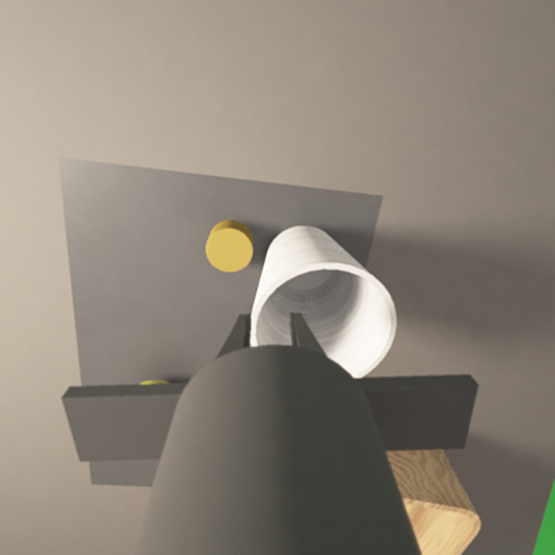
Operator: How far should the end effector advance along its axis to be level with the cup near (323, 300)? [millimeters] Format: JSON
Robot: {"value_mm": 96}
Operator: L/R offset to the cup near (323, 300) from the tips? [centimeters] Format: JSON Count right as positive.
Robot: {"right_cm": 3.8}
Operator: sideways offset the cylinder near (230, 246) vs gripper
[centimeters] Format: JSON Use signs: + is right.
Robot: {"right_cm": -2.5}
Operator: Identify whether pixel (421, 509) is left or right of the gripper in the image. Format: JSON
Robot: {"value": "right"}
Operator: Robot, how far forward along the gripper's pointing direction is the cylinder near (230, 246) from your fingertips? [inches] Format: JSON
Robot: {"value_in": 3.8}
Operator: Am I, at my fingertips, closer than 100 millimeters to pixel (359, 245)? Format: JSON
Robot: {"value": false}
